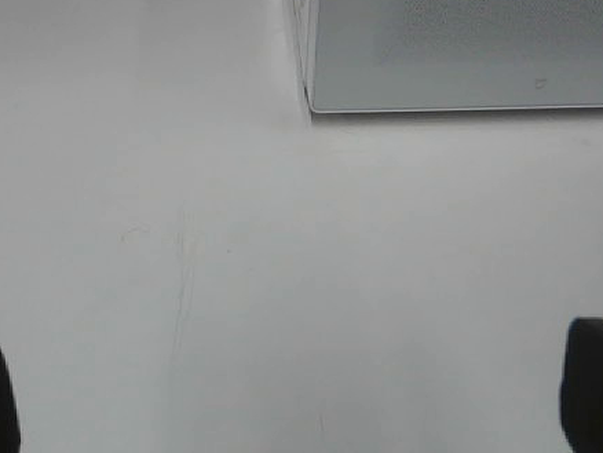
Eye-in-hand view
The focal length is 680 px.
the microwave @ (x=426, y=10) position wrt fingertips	right: 0.100 m, then up: 0.036 m, then forward: 0.393 m
